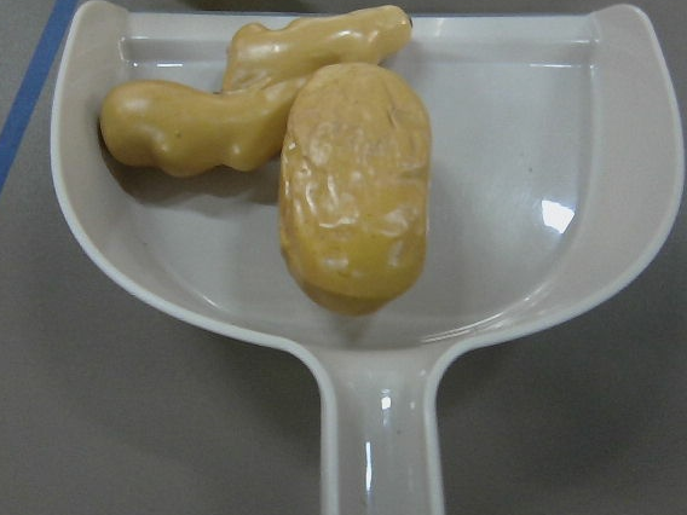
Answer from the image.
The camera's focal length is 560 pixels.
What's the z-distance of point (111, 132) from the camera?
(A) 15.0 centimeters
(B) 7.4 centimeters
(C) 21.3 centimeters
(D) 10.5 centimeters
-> C
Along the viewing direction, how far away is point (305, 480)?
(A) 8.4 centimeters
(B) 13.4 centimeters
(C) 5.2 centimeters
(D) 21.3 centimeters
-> D
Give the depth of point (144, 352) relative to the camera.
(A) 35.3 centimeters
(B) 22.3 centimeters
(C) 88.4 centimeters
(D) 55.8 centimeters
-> B
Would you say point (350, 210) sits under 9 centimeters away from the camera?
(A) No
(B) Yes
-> A
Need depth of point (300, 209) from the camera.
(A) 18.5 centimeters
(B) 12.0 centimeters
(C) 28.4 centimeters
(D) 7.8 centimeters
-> A
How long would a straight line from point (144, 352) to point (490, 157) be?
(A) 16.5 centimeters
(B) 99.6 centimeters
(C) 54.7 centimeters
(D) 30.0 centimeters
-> A
